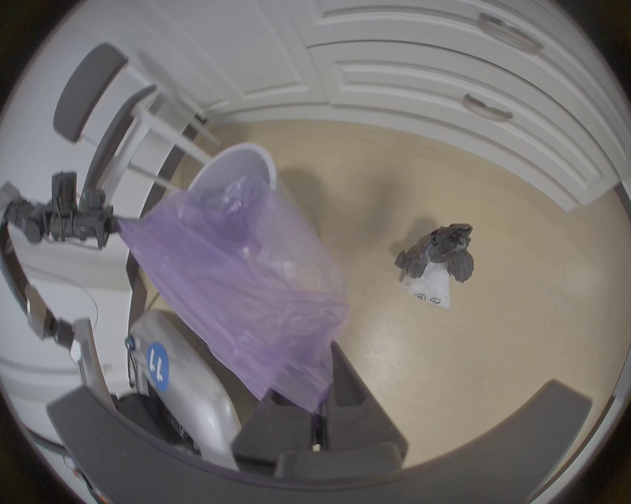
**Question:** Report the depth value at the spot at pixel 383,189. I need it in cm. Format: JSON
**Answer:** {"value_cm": 39}

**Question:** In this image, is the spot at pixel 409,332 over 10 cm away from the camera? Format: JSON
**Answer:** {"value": true}

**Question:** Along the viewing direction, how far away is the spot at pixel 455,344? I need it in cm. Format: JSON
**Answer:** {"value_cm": 27}

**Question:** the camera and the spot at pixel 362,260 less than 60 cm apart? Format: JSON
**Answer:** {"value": true}

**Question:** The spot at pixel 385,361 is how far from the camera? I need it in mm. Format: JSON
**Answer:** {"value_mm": 315}

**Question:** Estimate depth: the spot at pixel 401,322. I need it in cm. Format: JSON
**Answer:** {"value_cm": 32}

